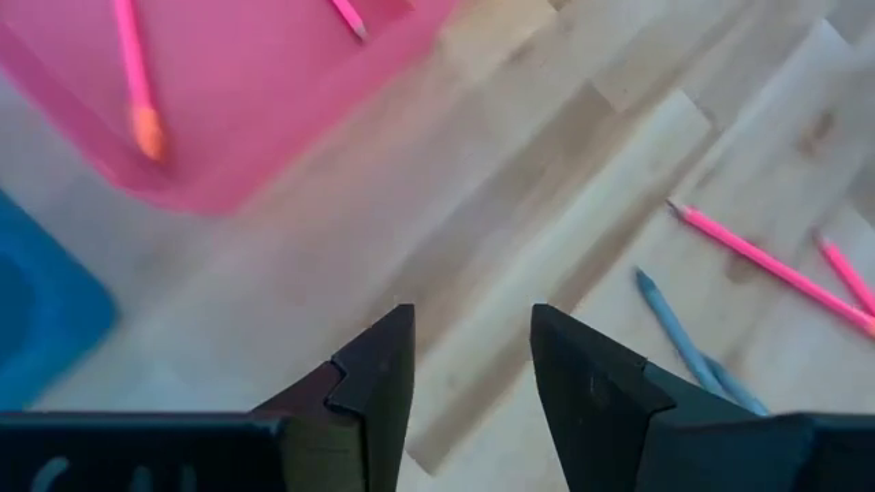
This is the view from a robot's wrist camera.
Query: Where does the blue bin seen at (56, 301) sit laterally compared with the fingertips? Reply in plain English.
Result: Seen from the wrist camera, the blue bin seen at (56, 301) is offset from the fingertips by 18.2 cm left.
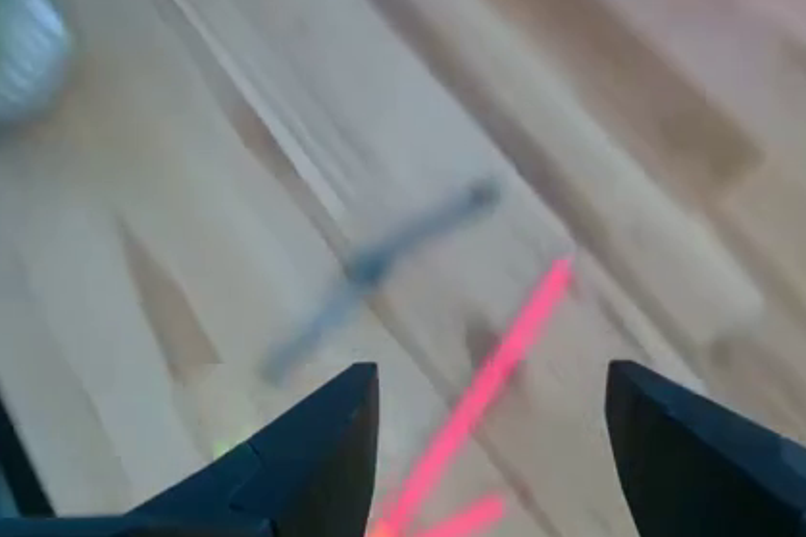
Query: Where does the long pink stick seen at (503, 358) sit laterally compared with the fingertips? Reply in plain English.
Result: Seen from the wrist camera, the long pink stick seen at (503, 358) is offset from the fingertips by 1.8 cm right.
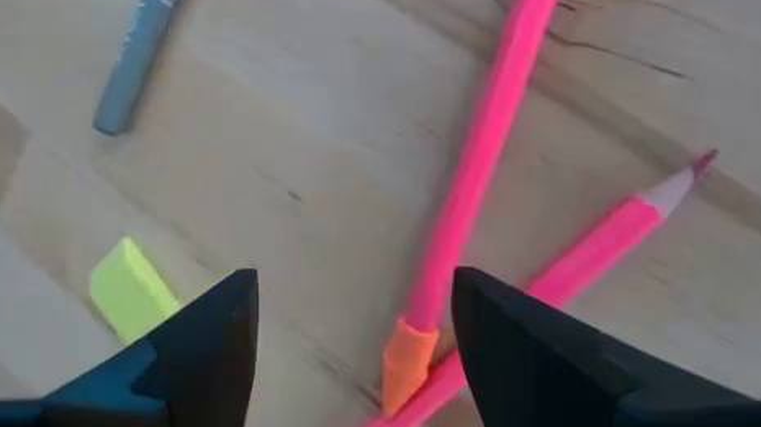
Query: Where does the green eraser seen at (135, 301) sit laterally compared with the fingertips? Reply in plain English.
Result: Seen from the wrist camera, the green eraser seen at (135, 301) is offset from the fingertips by 6.2 cm left.
